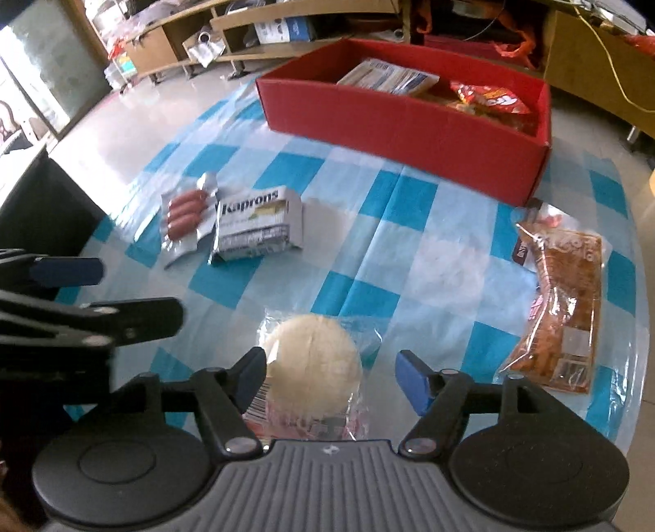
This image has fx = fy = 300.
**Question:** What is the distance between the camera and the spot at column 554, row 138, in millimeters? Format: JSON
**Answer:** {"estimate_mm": 265}

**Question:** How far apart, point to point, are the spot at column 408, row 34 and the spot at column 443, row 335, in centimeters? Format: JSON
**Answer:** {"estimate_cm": 88.4}

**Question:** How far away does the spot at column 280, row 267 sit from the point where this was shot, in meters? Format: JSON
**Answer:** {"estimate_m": 0.233}

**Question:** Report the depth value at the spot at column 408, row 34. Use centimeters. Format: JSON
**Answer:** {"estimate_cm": 63.4}

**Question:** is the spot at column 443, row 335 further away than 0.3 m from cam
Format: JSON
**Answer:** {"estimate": false}

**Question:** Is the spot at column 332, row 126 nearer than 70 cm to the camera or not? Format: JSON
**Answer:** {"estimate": true}

